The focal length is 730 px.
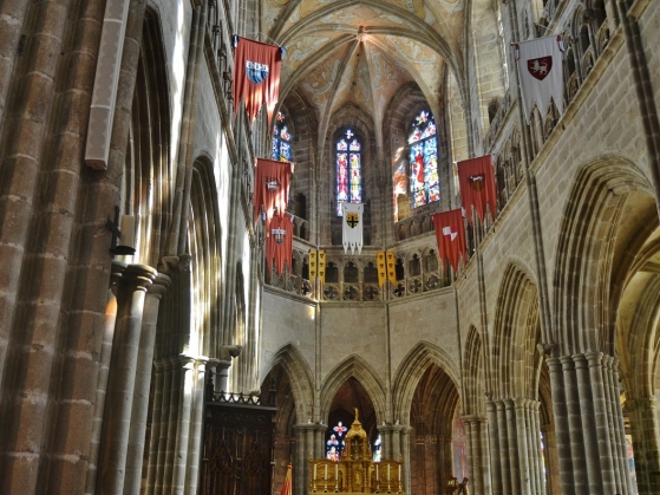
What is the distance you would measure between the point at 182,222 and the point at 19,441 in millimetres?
5330

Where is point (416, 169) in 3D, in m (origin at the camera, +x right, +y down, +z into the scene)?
(3.27, -2.97, 27.98)

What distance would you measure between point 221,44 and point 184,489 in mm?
8648

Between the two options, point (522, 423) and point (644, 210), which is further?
point (522, 423)

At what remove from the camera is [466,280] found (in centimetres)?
2273

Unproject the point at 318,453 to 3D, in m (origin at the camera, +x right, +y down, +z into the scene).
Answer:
(-0.39, 6.72, 23.95)

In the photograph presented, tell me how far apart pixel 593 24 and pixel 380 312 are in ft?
46.1

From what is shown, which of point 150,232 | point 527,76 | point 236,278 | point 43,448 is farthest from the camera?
point 236,278

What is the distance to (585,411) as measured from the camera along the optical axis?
1424 cm

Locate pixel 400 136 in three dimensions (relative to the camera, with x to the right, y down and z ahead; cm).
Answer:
(279, -438, 2895)

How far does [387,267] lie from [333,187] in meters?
4.20

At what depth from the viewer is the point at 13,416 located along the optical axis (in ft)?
17.7

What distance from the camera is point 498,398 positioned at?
19.9 meters

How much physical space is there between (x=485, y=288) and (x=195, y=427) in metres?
10.8

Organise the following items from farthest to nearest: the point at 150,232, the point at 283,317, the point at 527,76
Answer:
the point at 283,317, the point at 527,76, the point at 150,232

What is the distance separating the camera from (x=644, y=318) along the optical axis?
21.9 metres

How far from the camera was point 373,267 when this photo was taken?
26726mm

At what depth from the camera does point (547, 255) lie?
15.9 metres

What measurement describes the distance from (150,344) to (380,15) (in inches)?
751

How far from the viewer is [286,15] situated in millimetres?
23575

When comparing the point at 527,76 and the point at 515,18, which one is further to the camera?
the point at 515,18

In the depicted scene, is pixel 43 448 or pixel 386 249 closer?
pixel 43 448

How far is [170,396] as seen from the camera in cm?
1258
